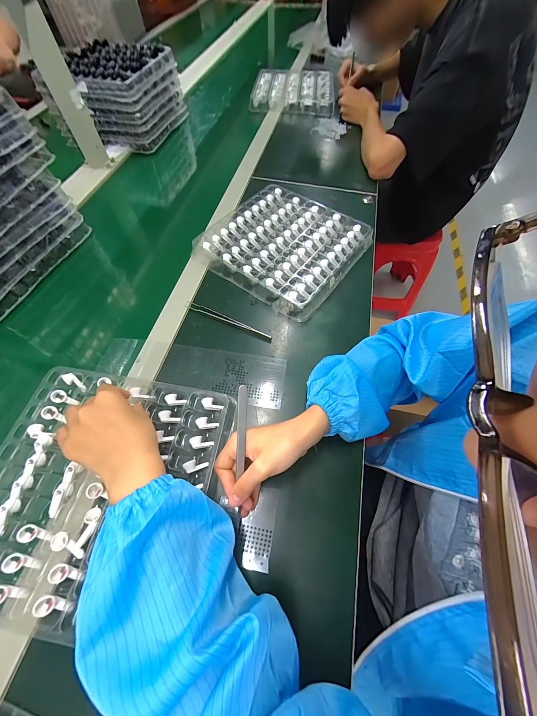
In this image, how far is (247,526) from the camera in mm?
300

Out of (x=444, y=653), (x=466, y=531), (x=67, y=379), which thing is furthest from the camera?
(x=67, y=379)

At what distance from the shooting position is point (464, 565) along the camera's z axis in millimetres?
252

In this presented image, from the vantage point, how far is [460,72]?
21.85 inches

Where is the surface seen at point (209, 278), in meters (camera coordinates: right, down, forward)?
(-0.106, -0.142, 0.479)

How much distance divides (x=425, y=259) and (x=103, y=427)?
1.224 metres

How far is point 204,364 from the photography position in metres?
0.399

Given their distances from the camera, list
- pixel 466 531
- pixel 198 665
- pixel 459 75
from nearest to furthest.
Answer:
pixel 198 665 < pixel 466 531 < pixel 459 75

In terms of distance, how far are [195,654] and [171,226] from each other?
1008mm

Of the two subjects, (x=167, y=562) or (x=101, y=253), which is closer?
(x=167, y=562)

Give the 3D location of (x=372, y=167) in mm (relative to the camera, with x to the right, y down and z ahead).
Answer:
(241, -440, 617)

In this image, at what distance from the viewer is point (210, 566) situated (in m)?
0.211

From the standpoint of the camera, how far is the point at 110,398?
0.265 meters

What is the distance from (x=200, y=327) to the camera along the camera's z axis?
1.427 feet

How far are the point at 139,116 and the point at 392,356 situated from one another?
810mm

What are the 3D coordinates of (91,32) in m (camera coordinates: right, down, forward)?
(-0.718, -1.319, 1.084)

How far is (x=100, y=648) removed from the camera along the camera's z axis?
0.546ft

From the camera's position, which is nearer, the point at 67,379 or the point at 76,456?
the point at 76,456

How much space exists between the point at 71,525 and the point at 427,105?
951mm

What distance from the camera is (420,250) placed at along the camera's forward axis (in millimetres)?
1029

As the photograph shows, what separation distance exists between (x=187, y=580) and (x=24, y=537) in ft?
0.679

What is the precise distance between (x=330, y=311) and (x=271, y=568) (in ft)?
1.166

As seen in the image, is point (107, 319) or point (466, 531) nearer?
point (466, 531)
